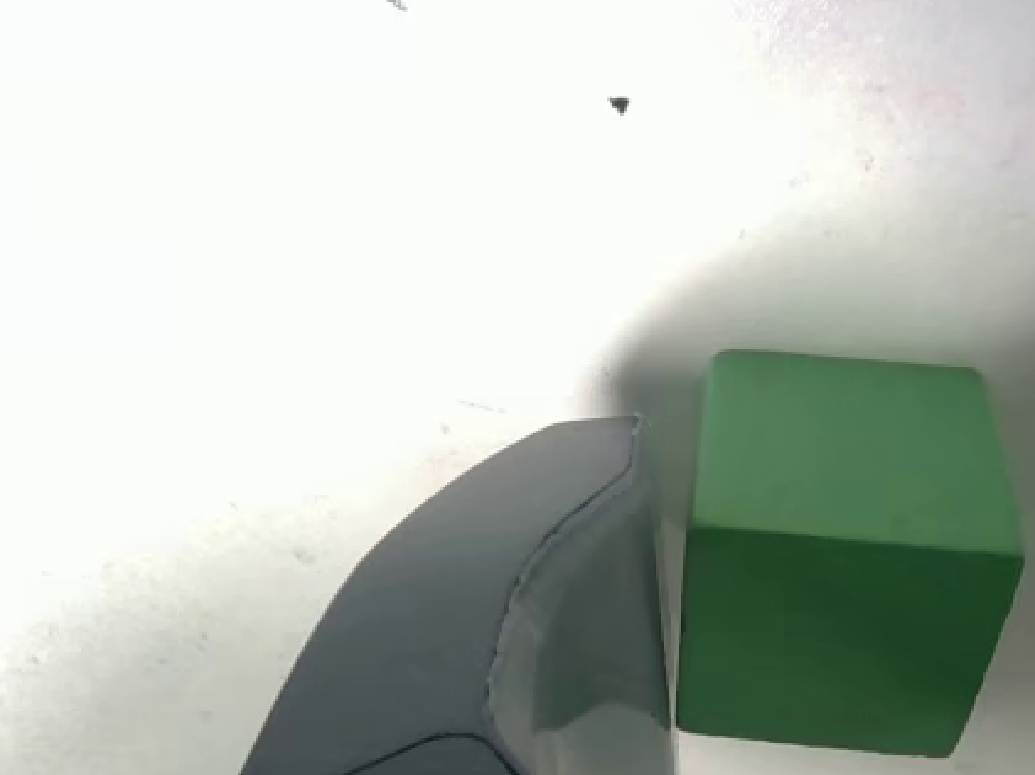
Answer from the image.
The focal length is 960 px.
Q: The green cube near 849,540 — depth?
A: Its depth is about 10.8 centimetres.
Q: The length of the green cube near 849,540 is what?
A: I'd say 5.4 centimetres.
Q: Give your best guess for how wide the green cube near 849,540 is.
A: It measures about 3.8 centimetres.
